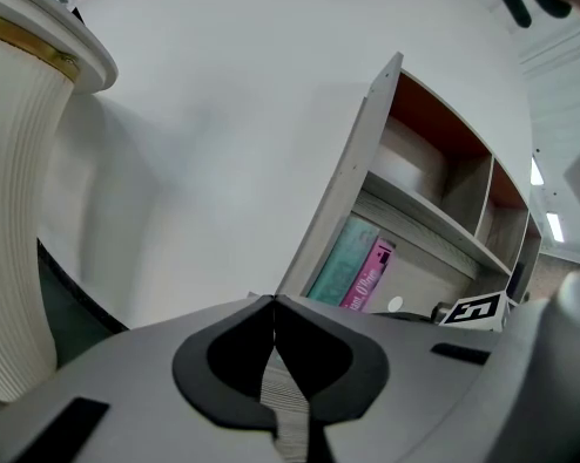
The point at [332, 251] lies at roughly 9 inches from the camera.
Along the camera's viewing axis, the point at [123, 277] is 15 inches out.
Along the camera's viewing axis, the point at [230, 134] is 14 inches out.
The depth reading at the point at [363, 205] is 15 inches.
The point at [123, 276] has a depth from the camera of 15 inches.
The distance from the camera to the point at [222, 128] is 14 inches.
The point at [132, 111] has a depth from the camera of 12 inches.
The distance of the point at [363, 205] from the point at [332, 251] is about 8 inches.
